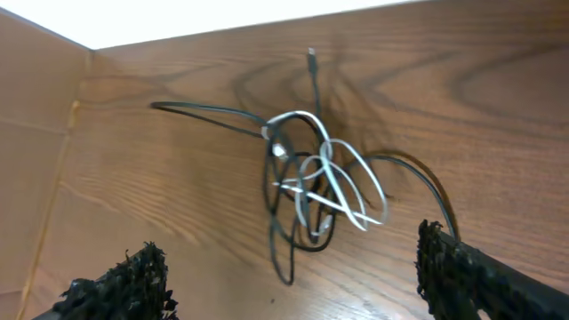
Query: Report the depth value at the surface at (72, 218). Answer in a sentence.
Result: It's roughly 63.2 centimetres from the lens.
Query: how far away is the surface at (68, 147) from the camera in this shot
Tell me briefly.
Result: About 69.9 centimetres from the camera.
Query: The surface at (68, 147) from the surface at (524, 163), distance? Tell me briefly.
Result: Best guess: 86.4 centimetres.
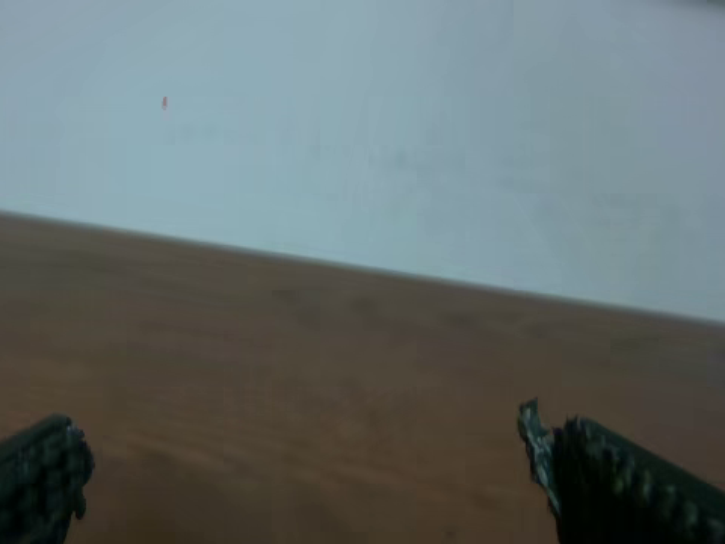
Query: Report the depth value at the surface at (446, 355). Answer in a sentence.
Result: It's roughly 48.3 centimetres from the lens.
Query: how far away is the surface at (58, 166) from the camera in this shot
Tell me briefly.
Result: About 55.7 centimetres from the camera.
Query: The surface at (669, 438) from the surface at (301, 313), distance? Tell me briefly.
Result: Best guess: 34.6 centimetres.
